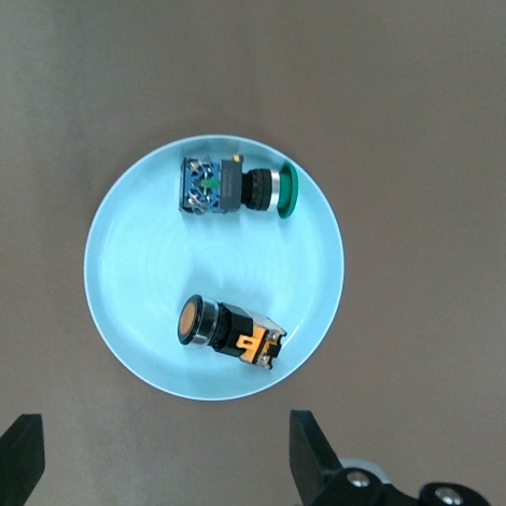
Edge to edge, how wide is the light blue plate, in centimeters? Answer: 18.4 cm.
What distance is the orange switch from the camera at, in centimeters? Answer: 27.0 cm.
